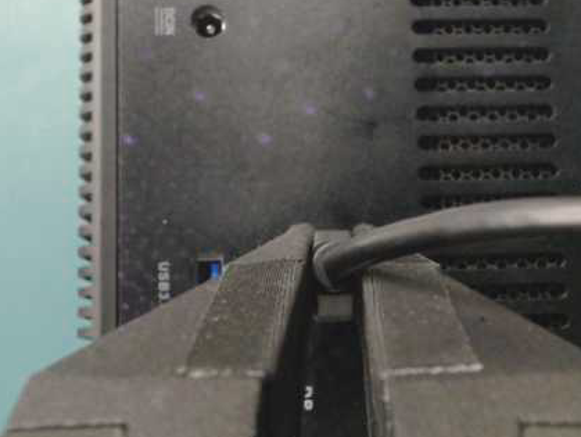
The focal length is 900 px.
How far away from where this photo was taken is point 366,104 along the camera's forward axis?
18.5cm

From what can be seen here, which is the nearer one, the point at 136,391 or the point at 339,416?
the point at 136,391

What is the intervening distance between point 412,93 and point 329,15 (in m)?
0.023

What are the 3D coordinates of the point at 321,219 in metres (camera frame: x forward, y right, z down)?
(0.182, 0.006, 0.000)

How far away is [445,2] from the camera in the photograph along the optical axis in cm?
19.0

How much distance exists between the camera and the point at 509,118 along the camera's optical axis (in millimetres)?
187

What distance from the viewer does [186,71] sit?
0.185 metres

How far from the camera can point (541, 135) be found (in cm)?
18.7

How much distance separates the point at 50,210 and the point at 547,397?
30.1 centimetres

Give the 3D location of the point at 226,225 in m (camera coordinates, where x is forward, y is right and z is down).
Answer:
(0.182, -0.013, 0.001)

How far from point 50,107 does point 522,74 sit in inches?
8.98

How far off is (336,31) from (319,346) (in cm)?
6.5

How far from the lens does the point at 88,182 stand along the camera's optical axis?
0.187 metres

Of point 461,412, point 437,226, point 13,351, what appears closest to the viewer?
point 461,412

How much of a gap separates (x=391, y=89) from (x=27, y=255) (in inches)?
8.58

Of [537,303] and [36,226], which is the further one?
[36,226]

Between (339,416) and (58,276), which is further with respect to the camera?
(58,276)

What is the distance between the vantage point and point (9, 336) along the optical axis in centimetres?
35.8

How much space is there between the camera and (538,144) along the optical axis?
18.7 cm

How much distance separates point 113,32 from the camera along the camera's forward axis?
0.186 metres

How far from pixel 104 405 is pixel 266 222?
0.319 ft

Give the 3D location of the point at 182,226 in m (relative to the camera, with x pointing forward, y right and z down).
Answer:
(0.182, -0.022, 0.002)

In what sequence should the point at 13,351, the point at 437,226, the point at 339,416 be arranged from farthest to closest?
the point at 13,351 > the point at 339,416 > the point at 437,226
